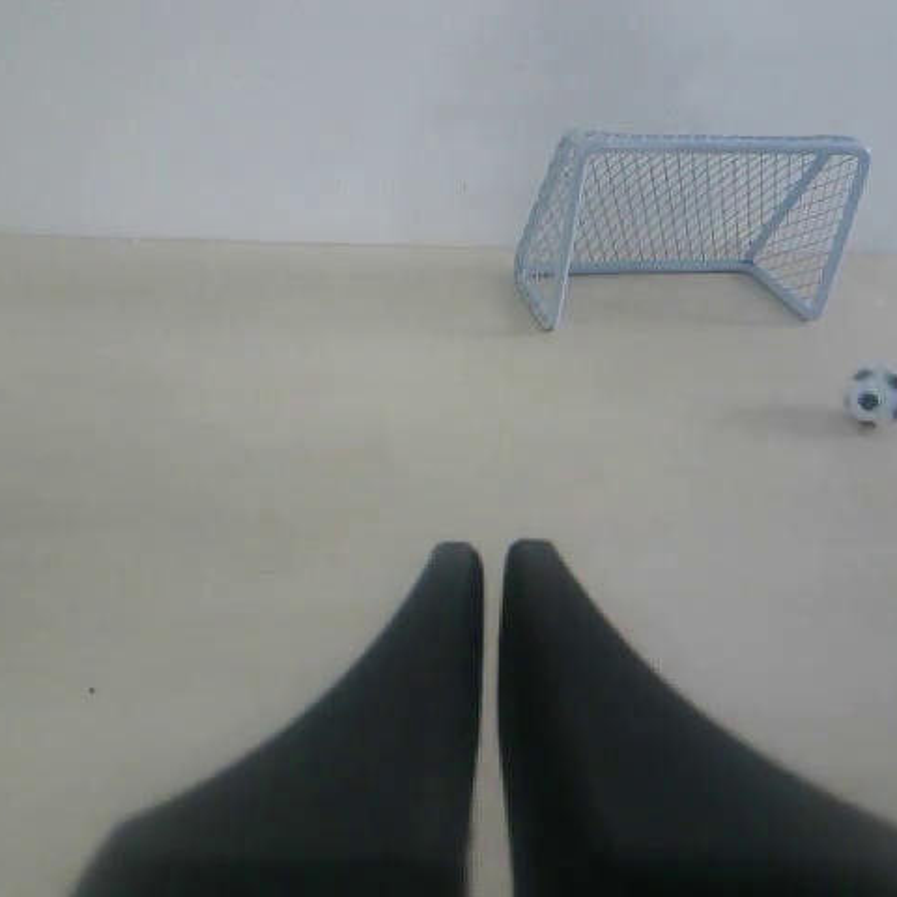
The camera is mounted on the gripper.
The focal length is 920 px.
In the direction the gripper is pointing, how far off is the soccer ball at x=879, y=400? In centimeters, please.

38.0 cm.

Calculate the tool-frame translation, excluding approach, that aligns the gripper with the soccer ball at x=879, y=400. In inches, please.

8.3 in right; 4.1 in down.

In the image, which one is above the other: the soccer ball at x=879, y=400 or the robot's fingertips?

The soccer ball at x=879, y=400.

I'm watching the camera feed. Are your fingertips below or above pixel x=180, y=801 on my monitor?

Above.

